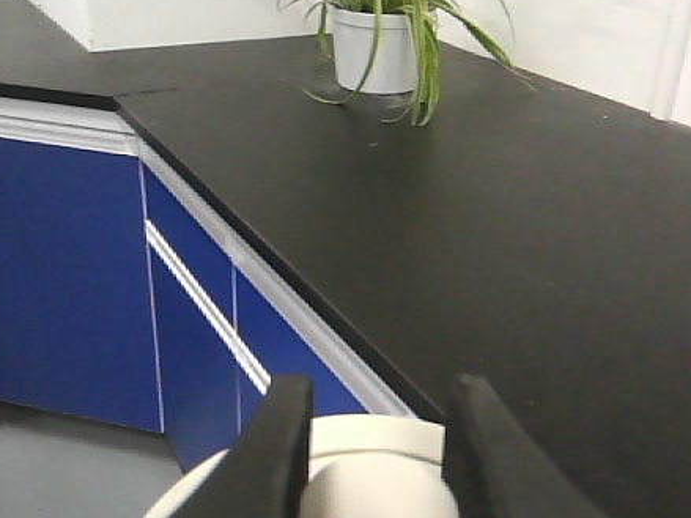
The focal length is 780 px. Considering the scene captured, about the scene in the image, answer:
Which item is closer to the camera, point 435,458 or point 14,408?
point 435,458

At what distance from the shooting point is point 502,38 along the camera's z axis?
1517mm

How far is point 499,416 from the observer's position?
0.105 meters

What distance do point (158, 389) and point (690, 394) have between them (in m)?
1.126

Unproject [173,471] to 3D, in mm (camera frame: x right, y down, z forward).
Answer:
(-334, 415, 1555)

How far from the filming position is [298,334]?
845mm

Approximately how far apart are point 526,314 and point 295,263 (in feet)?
0.743

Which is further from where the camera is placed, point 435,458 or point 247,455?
point 435,458

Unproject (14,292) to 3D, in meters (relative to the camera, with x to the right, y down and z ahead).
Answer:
(-0.612, 0.061, 1.484)

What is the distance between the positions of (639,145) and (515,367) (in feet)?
2.014

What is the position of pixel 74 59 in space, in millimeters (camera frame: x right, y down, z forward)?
(-481, -357, 1409)

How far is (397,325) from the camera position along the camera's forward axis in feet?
2.179

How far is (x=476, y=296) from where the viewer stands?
2.326ft

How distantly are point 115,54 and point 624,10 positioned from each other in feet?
2.958

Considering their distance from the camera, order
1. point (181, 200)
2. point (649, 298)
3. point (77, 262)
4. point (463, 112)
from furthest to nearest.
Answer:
point (77, 262) → point (463, 112) → point (181, 200) → point (649, 298)

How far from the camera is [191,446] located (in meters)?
1.401

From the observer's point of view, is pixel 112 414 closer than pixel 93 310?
No

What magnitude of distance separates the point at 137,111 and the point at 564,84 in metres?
0.738

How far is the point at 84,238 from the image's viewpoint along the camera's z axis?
1382mm

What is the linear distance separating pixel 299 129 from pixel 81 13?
61.8 centimetres

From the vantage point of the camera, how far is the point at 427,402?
57.6cm

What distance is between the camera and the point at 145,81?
4.277ft

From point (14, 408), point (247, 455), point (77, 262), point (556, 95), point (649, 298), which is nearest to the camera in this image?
point (247, 455)
